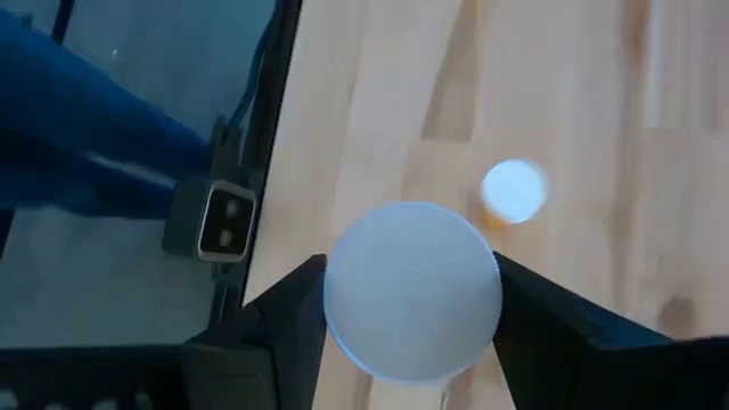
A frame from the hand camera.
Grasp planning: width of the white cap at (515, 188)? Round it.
3 centimetres
